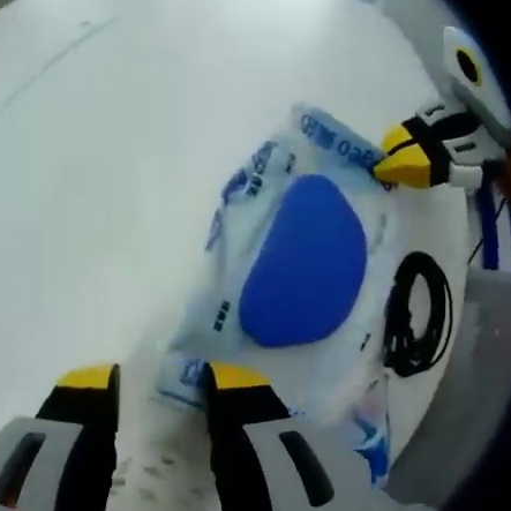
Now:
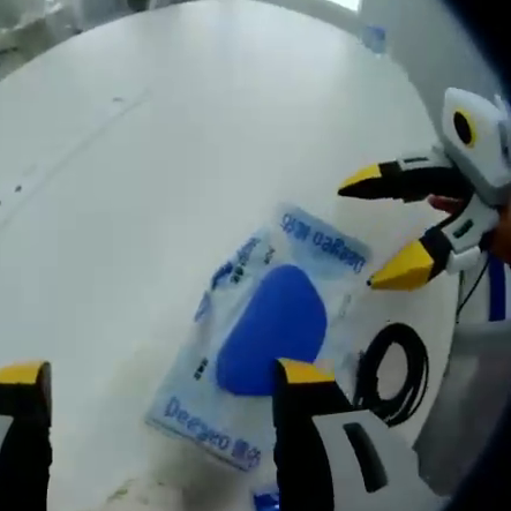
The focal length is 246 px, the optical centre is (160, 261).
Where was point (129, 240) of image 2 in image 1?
[107, 153]
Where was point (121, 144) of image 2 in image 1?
[92, 58]
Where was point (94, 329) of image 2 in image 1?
[68, 273]
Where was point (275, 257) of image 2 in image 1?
[297, 166]
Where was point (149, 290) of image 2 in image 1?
[137, 212]
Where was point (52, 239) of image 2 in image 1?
[12, 170]
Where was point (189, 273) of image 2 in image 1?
[190, 187]
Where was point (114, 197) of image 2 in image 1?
[85, 110]
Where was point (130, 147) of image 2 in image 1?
[103, 59]
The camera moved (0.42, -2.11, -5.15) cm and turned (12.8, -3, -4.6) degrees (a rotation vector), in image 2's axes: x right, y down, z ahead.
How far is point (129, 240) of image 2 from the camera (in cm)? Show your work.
Match in image 1: (107, 153)
Lens distortion: too large to triangulate
Estimated depth ≈ 22.1 cm
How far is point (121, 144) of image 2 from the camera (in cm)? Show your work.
Match in image 1: (92, 58)
Lens distortion: too large to triangulate
Estimated depth ≈ 27.0 cm
